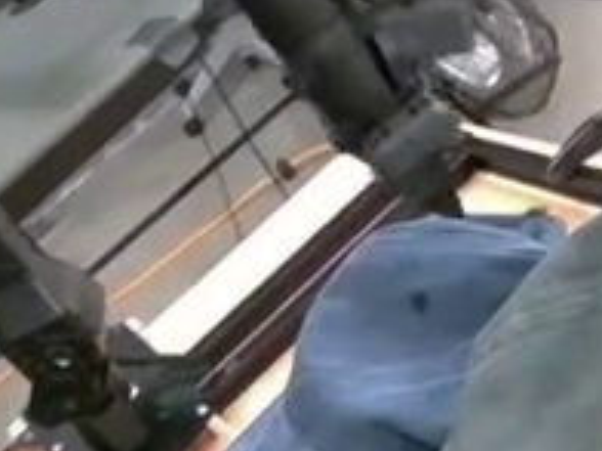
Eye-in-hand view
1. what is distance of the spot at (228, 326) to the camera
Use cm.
85.8 cm.
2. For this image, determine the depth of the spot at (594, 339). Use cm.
28.4 cm.
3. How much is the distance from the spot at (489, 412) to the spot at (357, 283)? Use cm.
14.1 cm.
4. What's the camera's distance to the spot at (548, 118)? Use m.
2.609 m.
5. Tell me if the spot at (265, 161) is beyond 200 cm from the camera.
Yes.
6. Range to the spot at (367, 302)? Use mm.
430 mm.
